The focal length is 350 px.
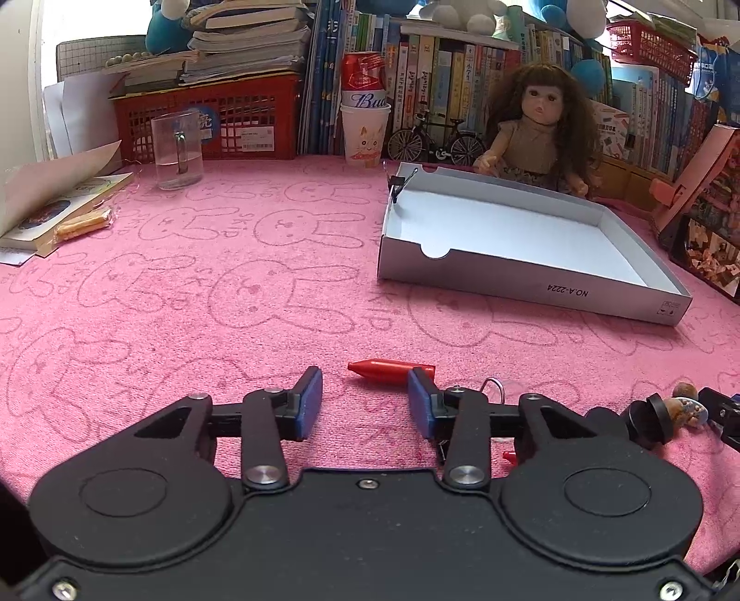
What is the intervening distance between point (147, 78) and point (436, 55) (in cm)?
52.2

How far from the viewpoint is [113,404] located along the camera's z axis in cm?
14.2

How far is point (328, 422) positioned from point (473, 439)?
0.320ft

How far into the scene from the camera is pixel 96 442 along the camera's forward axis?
12.3 centimetres

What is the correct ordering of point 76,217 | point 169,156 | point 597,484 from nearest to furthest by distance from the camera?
point 597,484 < point 76,217 < point 169,156

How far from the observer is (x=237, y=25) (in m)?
0.40

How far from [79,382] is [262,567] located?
194 millimetres

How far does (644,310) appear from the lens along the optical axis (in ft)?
0.75

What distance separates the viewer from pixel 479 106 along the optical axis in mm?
519

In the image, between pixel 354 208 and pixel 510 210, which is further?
pixel 510 210

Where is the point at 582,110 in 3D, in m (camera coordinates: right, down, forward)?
(0.315, -0.265, 0.382)

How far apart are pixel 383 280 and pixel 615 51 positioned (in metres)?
0.78

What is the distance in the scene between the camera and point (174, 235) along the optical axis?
296mm

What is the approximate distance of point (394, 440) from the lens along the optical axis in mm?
150

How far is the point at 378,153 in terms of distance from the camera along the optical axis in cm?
50.8

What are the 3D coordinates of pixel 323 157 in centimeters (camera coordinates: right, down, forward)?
(-7.3, -22.5, 54.5)
